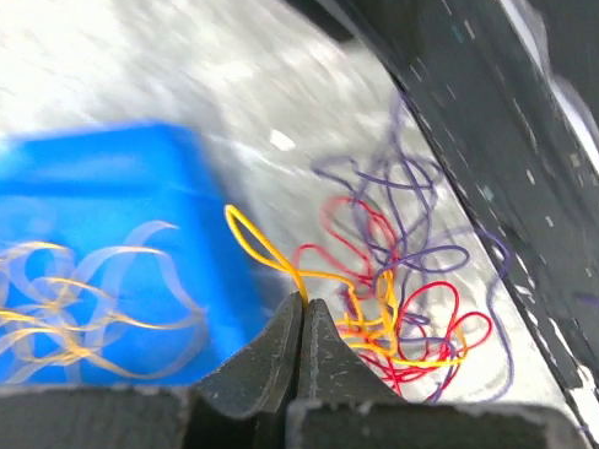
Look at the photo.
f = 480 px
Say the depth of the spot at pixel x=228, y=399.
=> ~0.07 metres
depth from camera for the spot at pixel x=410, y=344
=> ~0.27 metres
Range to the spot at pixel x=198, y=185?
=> ~0.27 metres
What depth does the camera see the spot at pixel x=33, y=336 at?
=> ~0.37 metres
